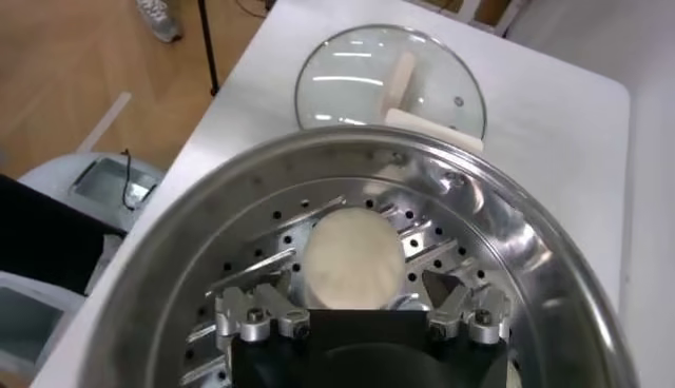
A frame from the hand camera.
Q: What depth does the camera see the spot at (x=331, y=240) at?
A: Roughly 0.239 m from the viewpoint.
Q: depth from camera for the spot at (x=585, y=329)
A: It's about 0.210 m away.
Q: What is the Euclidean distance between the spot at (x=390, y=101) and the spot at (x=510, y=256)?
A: Roughly 0.248 m.
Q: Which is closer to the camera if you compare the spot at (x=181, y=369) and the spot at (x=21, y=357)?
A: That's the spot at (x=181, y=369).
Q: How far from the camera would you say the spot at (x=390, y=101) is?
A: I'd say 0.436 m.
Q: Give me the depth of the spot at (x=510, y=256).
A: 0.265 m.
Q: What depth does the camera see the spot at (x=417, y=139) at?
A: 0.240 m.
